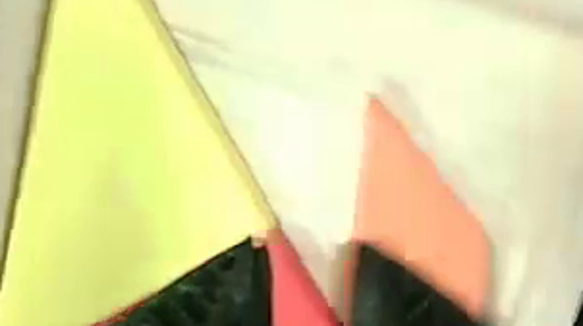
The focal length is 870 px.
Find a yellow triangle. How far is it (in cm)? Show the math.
Position in the image: (136, 188)
Endpoints: (29, 137), (251, 176)
Size in pixels = √((251 − 29)² + (176 − 137)²) = 225 px
Real size ≈ 4.5 cm
Depth = focal length × real size ÷ size in pixels = 870 × 4.5 ÷ 225 = 17.4 cm
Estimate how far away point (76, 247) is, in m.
0.178
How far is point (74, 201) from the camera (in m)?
0.176
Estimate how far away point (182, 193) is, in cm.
17.3
